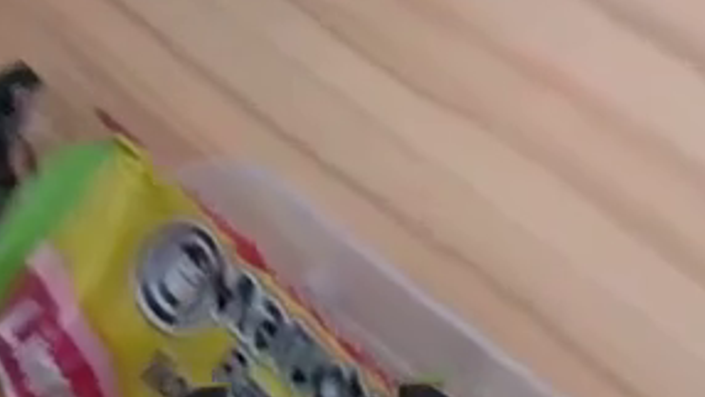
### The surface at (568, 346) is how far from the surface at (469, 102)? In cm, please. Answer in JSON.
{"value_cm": 8.3}

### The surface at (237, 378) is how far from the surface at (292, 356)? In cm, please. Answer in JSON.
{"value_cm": 1.4}

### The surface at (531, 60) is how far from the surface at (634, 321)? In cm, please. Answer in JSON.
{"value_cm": 8.8}

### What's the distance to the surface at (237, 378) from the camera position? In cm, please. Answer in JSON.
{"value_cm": 15.9}

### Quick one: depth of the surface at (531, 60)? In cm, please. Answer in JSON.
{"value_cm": 26.8}

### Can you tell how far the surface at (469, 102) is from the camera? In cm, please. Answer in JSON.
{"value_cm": 26.6}

